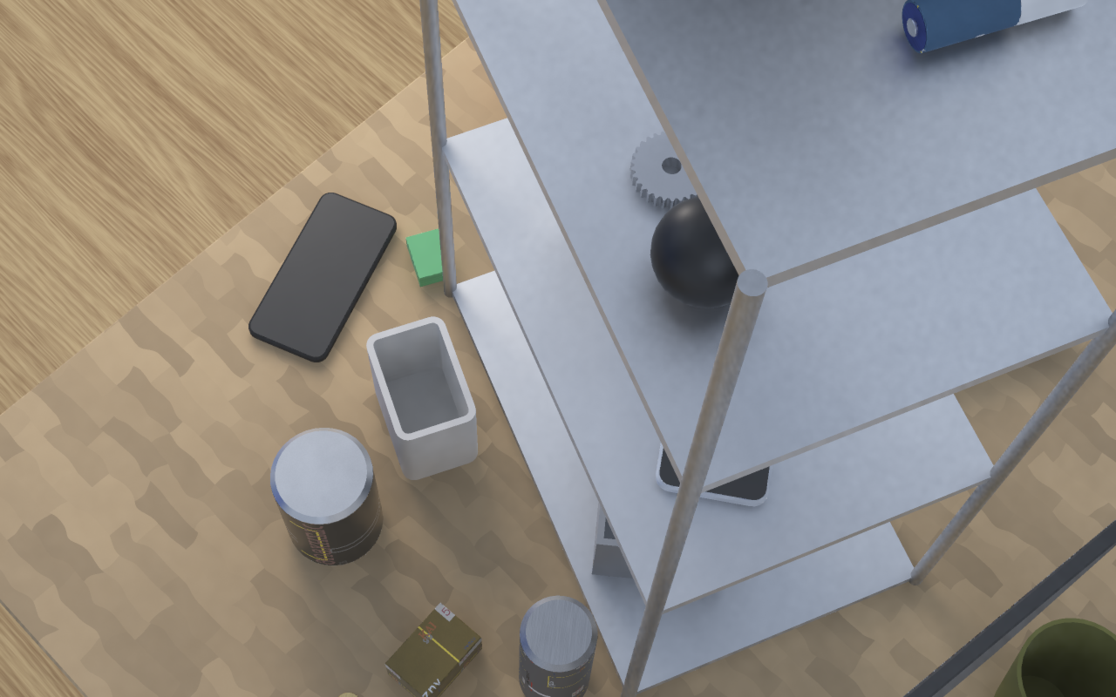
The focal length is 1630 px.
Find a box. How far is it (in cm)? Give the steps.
Pixel: (434, 654)
Edge pixels: (404, 688), (463, 622)
Span in the image = sqrt((463 - 404)^2 + (688 - 622)^2) = 89 px
Physical span: about 6.4 cm
Distance = focal length * physical span / span in the image = 1630 * 6.4 / 89 = 117.2 cm
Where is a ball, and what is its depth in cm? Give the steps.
Pixel: (692, 258)
Edge pixels: (665, 214), (713, 307)
Span in the image = sqrt((713 - 665)^2 + (307 - 214)^2) = 105 px
Physical span: about 5.2 cm
Distance = focal length * physical span / span in the image = 1630 * 5.2 / 105 = 80.7 cm
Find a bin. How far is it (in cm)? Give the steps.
Pixel: (424, 397)
Edge pixels: (400, 326), (448, 469)
Span in the image = sqrt((448 - 400)^2 + (469 - 326)^2) = 151 px
Physical span: about 12.1 cm
Distance = focal length * physical span / span in the image = 1630 * 12.1 / 151 = 130.6 cm
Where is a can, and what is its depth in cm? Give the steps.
Pixel: (327, 496)
Edge pixels: (279, 509), (376, 484)
Span in the image = sqrt((376 - 279)^2 + (509 - 484)^2) = 100 px
Physical span: about 7.1 cm
Distance = focal length * physical span / span in the image = 1630 * 7.1 / 100 = 115.7 cm
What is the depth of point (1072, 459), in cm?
130.8
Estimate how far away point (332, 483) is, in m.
1.17
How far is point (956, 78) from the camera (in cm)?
62.7
